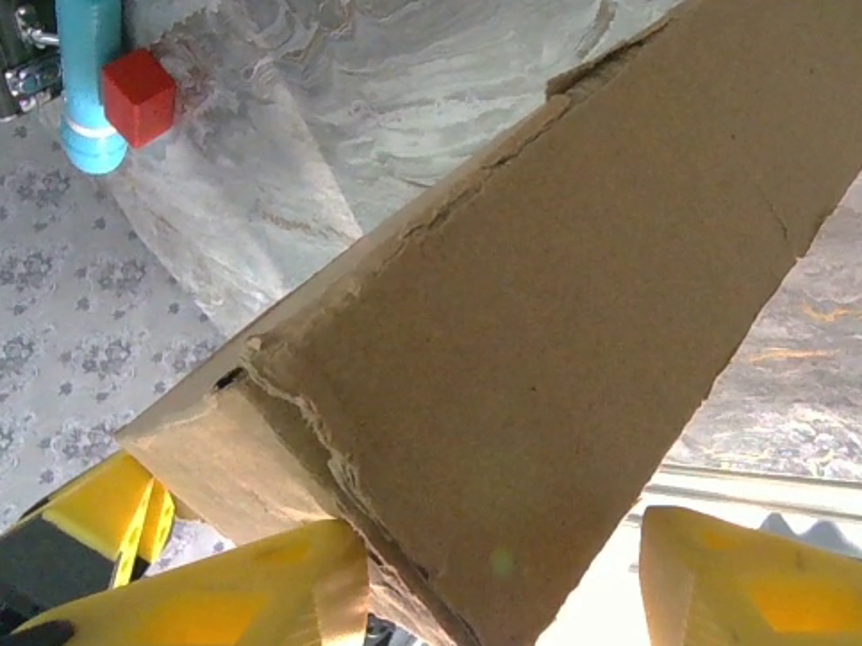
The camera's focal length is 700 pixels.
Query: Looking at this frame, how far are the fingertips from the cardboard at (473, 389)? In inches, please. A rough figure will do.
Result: 1 in
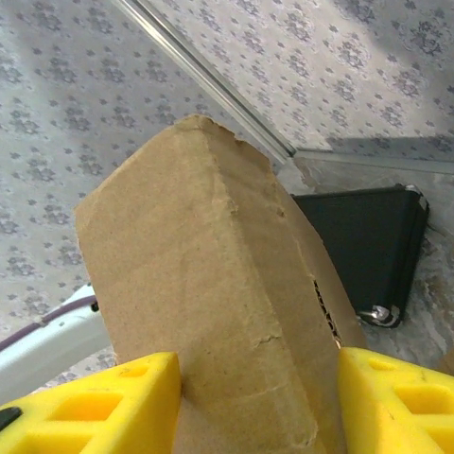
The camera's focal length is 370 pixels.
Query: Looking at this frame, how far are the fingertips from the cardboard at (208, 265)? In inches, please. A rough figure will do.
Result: 1 in
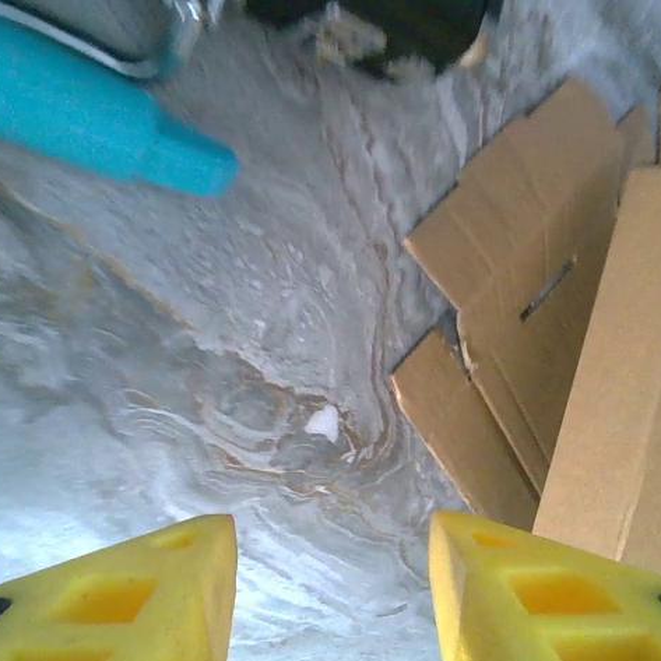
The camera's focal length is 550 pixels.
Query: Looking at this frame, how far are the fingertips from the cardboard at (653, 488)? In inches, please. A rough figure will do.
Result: 9 in
